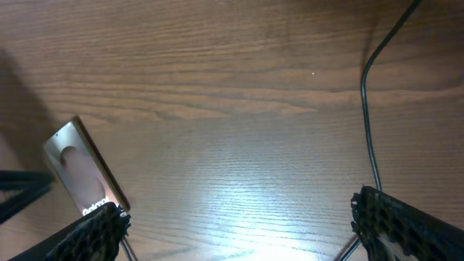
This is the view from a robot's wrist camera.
<question>To grab the phone at pixel x=76, y=162, do I steer left or right?</question>
<answer>left</answer>
<question>Would moving the gripper 50 cm in its pointing direction leave it still before the phone at pixel x=76, y=162? (Y/N)</question>
<answer>N</answer>
